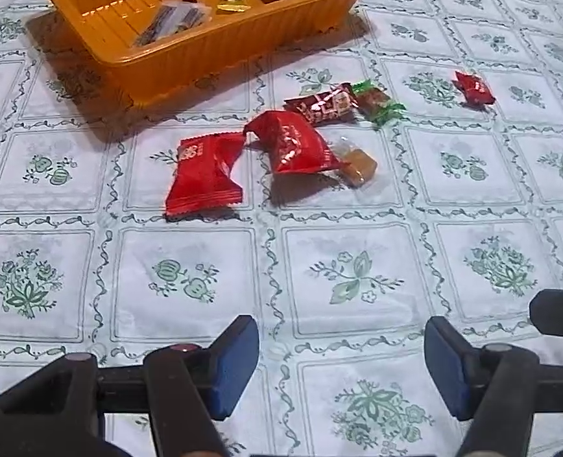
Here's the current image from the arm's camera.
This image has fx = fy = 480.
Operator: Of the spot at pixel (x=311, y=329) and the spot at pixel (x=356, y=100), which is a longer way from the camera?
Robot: spot at pixel (x=356, y=100)
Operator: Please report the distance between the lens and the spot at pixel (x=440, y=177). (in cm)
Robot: 33.4
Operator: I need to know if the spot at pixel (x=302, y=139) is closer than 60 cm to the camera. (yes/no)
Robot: yes
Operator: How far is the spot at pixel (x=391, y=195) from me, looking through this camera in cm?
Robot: 32.0
